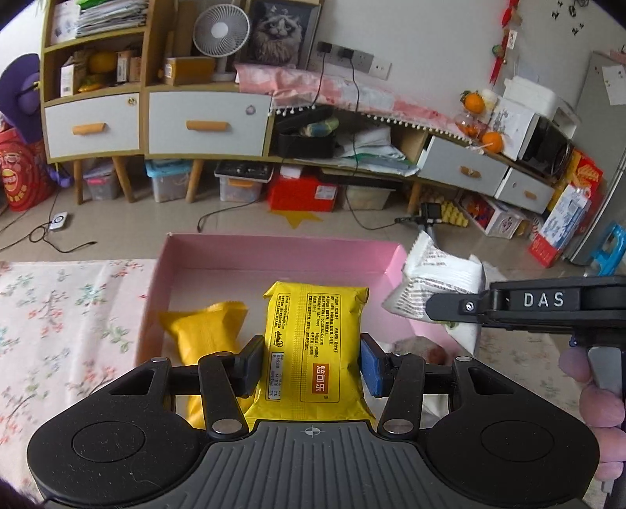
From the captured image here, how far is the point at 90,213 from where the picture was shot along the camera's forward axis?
30.70 inches

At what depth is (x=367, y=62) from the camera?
3.031ft

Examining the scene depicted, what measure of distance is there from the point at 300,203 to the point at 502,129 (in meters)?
1.01

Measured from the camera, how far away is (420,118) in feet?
2.87

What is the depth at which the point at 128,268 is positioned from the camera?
0.873 feet

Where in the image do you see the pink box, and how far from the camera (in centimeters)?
[274,253], 29.4 centimeters

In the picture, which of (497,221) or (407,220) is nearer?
(407,220)

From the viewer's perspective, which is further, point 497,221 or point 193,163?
point 497,221

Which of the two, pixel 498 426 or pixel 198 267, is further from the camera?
pixel 198 267

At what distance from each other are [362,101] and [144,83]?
0.66 meters

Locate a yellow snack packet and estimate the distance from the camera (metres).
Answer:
(313, 345), 0.131 metres

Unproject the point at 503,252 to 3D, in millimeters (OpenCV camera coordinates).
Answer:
(935, -91, 1221)

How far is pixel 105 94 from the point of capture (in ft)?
1.86

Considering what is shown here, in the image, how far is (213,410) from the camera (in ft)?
0.22

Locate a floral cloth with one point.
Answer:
[59,313]

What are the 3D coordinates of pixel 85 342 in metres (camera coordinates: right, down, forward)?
(-0.202, 0.063, 0.193)

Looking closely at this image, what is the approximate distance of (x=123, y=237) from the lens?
0.74m

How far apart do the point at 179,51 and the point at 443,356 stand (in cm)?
99.9

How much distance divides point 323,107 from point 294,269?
0.68 m

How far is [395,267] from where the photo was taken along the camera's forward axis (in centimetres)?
32.8
